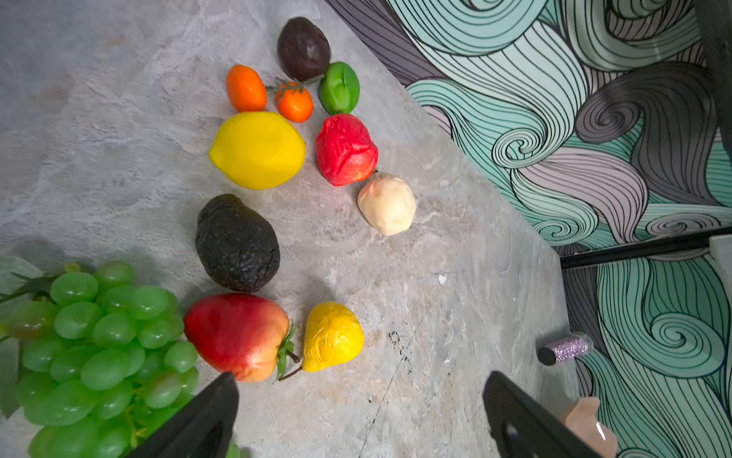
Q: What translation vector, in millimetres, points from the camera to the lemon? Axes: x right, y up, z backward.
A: (-86, 67, -215)
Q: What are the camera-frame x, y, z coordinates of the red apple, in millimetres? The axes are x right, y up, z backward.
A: (-16, 86, -277)
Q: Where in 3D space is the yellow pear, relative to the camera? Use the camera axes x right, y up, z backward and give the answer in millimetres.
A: (-24, -82, -222)
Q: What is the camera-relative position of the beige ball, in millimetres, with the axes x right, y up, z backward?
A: (31, 33, -298)
